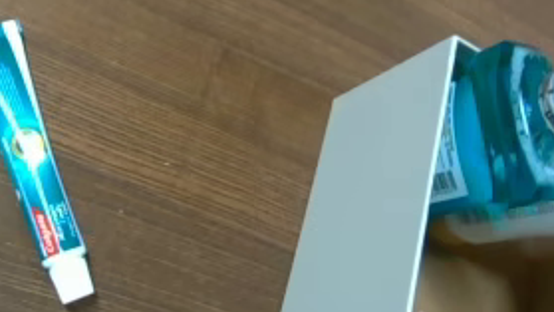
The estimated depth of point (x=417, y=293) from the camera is 41.3 centimeters.
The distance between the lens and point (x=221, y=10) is 39.0 centimeters.
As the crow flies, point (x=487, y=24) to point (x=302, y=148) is 20.9 centimeters.
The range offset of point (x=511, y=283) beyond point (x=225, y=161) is 9.0 centimeters.
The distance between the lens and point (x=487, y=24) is 51.3 centimeters.
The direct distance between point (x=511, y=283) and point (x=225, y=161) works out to 22.1 centimeters.
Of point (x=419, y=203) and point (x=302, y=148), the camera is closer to point (x=419, y=203).
